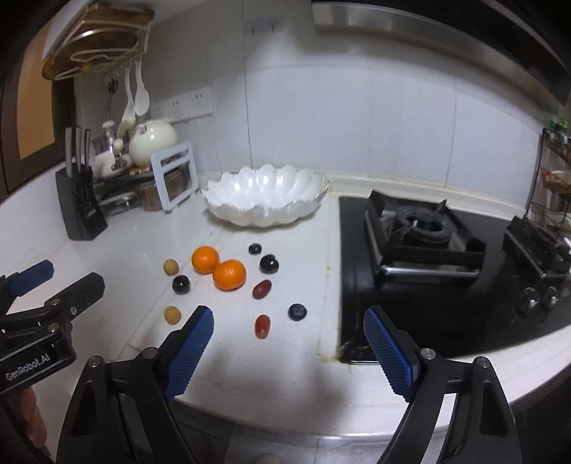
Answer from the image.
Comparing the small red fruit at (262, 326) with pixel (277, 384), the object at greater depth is the small red fruit at (262, 326).
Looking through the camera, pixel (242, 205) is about 52.0cm away.
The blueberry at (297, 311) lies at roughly 25.1cm from the camera.
